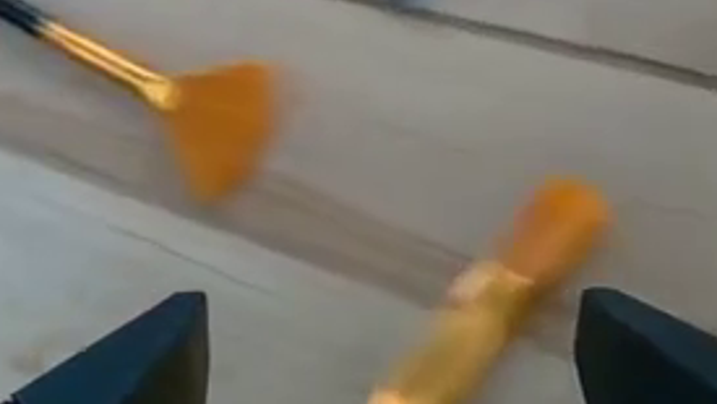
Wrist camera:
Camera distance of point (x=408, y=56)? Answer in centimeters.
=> roughly 14.1cm
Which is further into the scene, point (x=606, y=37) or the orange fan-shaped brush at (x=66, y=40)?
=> the orange fan-shaped brush at (x=66, y=40)
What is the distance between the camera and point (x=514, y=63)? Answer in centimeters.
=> roughly 13.6cm
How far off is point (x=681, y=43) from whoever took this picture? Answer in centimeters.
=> roughly 12.9cm
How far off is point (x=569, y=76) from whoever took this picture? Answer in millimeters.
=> roughly 133mm
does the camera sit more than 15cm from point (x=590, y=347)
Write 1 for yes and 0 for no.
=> 0
